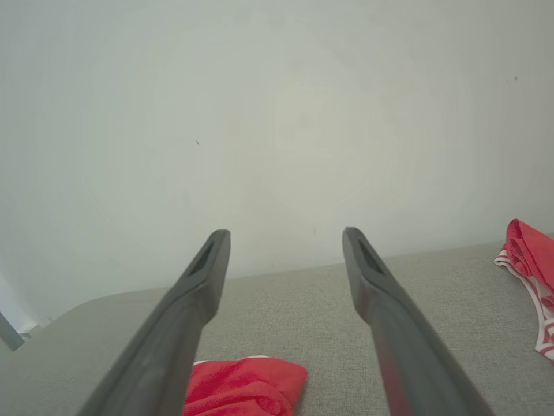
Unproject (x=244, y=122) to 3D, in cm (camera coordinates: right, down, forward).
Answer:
(-6.2, -16.7, 57.2)

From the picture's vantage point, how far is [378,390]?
22.4 centimetres

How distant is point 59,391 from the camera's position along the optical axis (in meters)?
0.355

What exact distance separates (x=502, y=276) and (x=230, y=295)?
376mm

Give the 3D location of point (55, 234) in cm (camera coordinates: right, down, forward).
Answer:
(-63.5, 7.6, 83.9)

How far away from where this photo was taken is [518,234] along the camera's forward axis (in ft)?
1.018

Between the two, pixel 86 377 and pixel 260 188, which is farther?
pixel 260 188

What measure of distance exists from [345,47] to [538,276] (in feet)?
1.406

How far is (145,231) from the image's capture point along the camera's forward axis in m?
0.736

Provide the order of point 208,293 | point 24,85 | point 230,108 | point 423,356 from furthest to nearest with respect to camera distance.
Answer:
1. point 24,85
2. point 230,108
3. point 208,293
4. point 423,356

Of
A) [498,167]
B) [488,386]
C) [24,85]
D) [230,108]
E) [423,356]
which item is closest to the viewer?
[423,356]

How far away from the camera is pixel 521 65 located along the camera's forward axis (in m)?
0.415

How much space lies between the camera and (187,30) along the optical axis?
21.66 inches

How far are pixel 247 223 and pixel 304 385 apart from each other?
422 mm

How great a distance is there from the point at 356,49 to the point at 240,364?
19.36 inches

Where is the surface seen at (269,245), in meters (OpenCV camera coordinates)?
(-0.015, 0.085, 0.645)

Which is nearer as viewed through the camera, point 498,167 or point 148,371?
point 148,371

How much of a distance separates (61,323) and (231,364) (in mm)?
522

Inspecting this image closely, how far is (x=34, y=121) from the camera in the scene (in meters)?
0.727

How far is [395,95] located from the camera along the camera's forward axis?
0.480 metres

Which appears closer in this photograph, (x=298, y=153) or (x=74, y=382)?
(x=74, y=382)

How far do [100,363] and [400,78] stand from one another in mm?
625

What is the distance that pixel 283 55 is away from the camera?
20.20 inches
